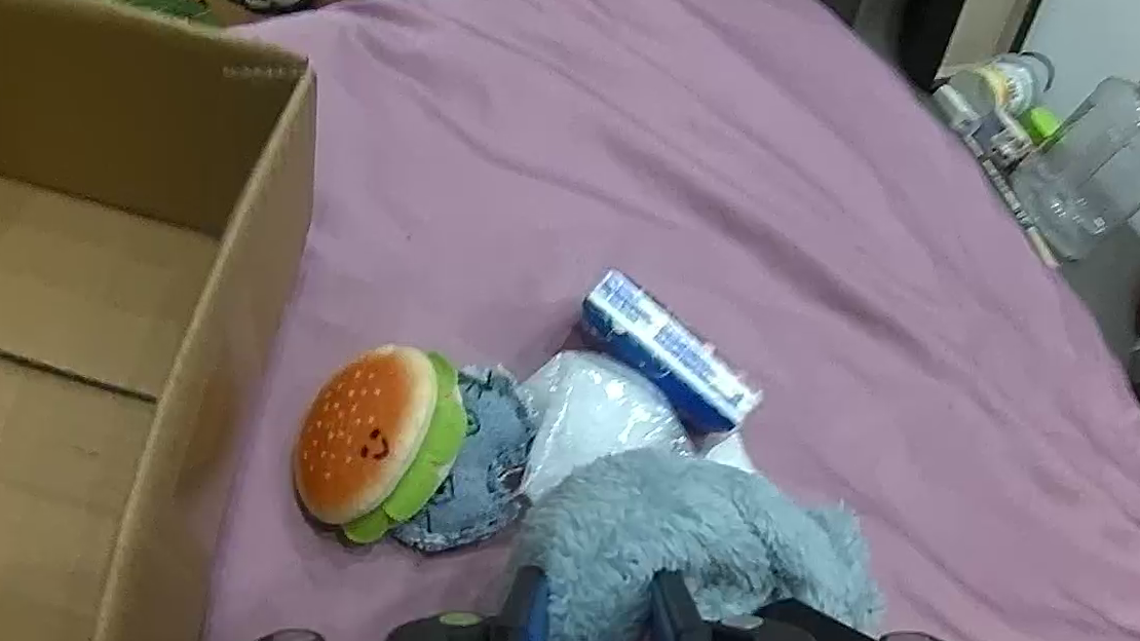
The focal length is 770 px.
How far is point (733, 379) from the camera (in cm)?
26.5
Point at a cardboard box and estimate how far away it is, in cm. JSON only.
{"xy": [48, 204], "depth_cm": 21.7}
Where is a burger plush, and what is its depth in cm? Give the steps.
Position in the image: (385, 427)
Edge pixels: (334, 529), (423, 351)
Size in the image = √((423 - 334)² + (529 - 351)²) = 199 px
Real size ≈ 5.8 cm
Distance = focal length × real size / size in the image = 770 × 5.8 / 199 = 22.4 cm
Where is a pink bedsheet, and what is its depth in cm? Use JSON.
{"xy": [699, 135], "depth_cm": 38.3}
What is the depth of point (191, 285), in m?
0.233
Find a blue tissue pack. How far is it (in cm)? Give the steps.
Position in the image: (624, 321)
Edge pixels: (592, 289), (740, 422)
Size in the image = √((740 - 592)² + (422 - 289)²) = 199 px
Real size ≈ 6.8 cm
Distance = focal length × real size / size in the image = 770 × 6.8 / 199 = 26.3 cm
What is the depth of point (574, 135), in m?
0.343
